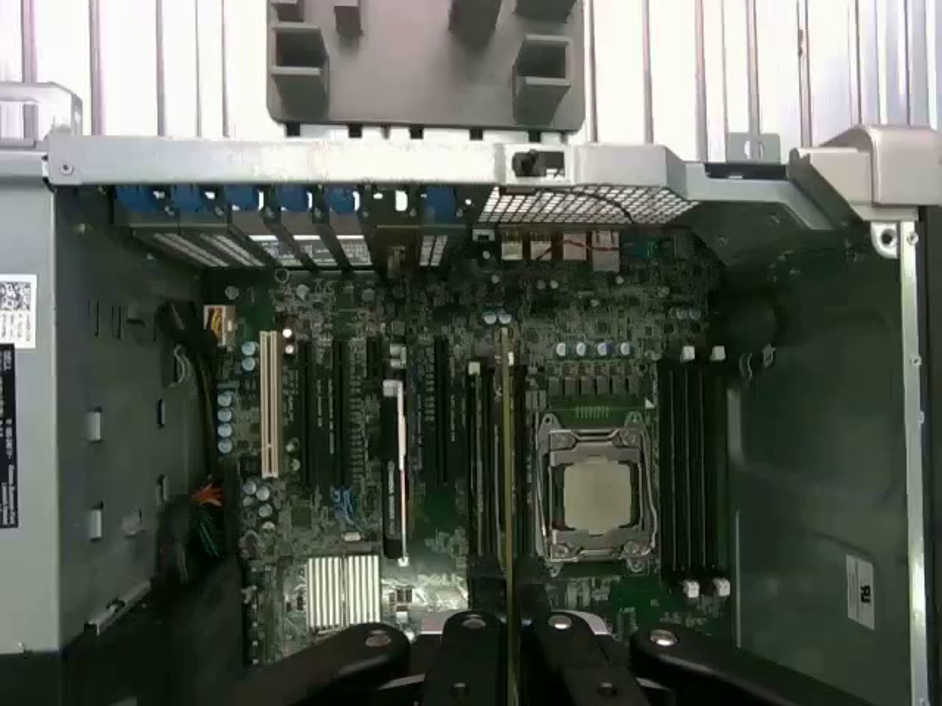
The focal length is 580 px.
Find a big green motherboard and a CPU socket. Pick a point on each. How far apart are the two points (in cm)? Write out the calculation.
Big green motherboard: at (498, 405), depth ~ 35.9 cm
CPU socket: at (593, 496), depth ~ 36.2 cm
Gap across the image ~ 8.3 cm
Depth gap = 36.2 - 35.9 = 0.3 cm
Distance = sqrt(gap across the image**2 + depth gap**2) = sqrt(8.3**2 + 0.3**2) = 8.3 cm
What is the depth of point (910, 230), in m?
0.23
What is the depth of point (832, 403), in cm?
28.9
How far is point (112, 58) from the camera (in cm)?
36.0
